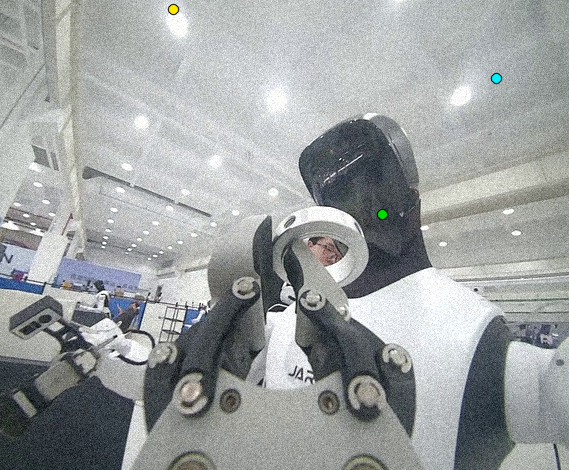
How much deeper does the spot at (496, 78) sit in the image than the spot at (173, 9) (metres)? 0.52 meters.
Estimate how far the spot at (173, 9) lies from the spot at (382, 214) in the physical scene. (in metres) 4.72 meters.
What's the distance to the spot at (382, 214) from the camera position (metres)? 0.34 meters.
